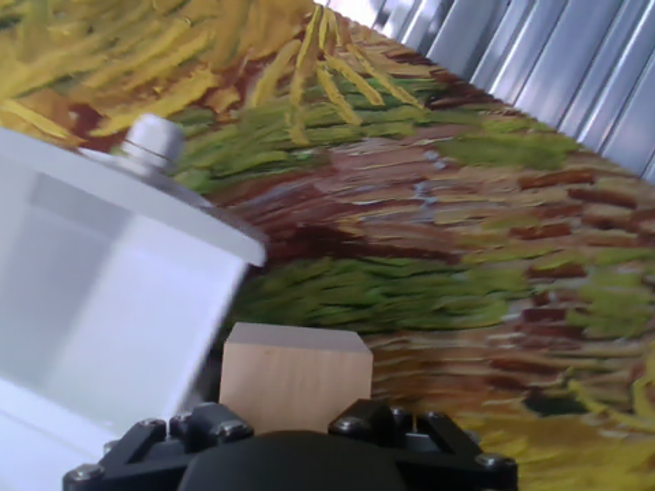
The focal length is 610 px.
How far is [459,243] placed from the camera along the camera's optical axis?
504mm

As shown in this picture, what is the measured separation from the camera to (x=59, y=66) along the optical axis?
1.575 feet

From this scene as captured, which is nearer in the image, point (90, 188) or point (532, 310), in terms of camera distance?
point (90, 188)

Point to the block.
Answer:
(296, 378)

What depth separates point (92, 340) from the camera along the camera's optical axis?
0.397 metres

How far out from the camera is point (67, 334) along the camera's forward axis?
397 mm

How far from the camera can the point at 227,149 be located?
492mm

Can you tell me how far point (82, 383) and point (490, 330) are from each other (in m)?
0.314

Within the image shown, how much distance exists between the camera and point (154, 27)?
48.1cm

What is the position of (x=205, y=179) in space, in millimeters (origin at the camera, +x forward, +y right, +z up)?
(494, -99, 54)

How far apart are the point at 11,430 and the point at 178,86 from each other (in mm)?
286

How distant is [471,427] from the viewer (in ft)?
1.689

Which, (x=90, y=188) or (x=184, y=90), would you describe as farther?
(x=184, y=90)

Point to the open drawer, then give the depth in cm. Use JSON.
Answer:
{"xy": [66, 295], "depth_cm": 39.5}

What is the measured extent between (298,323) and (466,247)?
0.150 metres

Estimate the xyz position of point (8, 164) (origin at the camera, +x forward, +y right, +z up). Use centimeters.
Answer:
(35.1, -18.4, 4.7)

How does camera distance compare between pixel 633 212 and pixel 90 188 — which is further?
pixel 633 212

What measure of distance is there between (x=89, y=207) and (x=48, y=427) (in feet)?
0.466

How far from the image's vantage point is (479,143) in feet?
1.634
